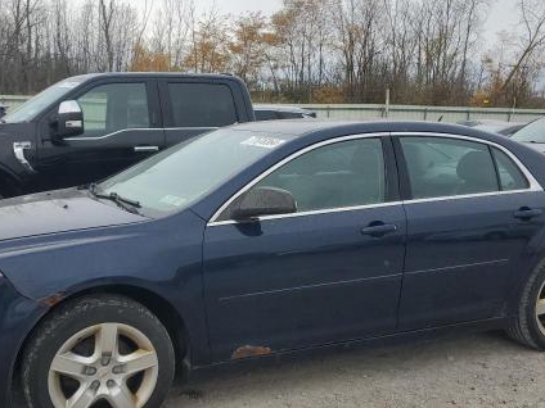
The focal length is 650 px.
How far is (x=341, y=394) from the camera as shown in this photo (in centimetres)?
367

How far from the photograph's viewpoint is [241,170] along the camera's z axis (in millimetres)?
3531

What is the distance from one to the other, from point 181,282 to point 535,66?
39.0 metres

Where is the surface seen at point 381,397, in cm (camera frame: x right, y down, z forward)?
(61, 109, 366)

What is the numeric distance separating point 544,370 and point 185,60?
113 feet

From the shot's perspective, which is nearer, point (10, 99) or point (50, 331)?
point (50, 331)

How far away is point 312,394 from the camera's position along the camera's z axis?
3658 millimetres

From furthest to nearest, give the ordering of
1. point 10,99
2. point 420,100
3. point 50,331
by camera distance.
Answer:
1. point 420,100
2. point 10,99
3. point 50,331

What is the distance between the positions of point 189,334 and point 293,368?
105cm

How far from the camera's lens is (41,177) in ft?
20.8

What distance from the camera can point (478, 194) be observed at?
412 centimetres

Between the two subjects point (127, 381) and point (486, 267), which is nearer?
point (127, 381)

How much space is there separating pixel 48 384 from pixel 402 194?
2196 mm

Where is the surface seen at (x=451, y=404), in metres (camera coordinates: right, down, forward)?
(0.99, 1.11, 3.60)

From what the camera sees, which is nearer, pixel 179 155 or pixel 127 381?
pixel 127 381

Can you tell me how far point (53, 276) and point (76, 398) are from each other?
0.59m

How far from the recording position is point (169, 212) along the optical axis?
3369 millimetres

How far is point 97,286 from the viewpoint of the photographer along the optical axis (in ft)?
9.84

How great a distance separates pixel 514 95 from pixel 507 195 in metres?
35.8

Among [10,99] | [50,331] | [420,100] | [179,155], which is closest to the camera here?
[50,331]

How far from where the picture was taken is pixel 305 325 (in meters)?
3.50

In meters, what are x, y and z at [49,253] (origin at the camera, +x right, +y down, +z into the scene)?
(-1.03, 0.23, 2.96)

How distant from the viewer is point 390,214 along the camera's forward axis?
374 centimetres
